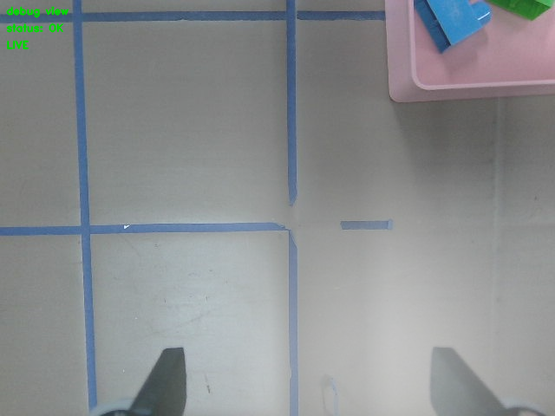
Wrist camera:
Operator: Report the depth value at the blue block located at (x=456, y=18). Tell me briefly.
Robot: Roughly 42.4 centimetres.
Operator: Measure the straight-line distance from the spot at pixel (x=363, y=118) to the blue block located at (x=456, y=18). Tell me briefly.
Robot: The distance is about 13.9 centimetres.
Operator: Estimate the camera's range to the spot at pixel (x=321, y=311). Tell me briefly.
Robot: I'd estimate 47.8 centimetres.
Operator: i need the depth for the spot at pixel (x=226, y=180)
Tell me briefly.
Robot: Around 46.7 centimetres.
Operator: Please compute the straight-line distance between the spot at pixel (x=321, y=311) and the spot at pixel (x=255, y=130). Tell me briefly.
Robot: Roughly 22.6 centimetres.
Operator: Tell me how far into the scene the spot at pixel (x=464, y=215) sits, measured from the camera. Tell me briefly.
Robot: I'd say 47.3 centimetres.
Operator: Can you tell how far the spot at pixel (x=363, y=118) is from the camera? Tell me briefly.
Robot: The depth is 46.5 centimetres.
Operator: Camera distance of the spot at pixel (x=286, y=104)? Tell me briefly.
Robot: The spot at pixel (x=286, y=104) sits about 46.3 centimetres away.
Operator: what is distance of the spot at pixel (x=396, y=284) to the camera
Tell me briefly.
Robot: 47.7 centimetres.
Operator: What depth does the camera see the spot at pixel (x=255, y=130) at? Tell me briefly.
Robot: That's 46.4 centimetres.
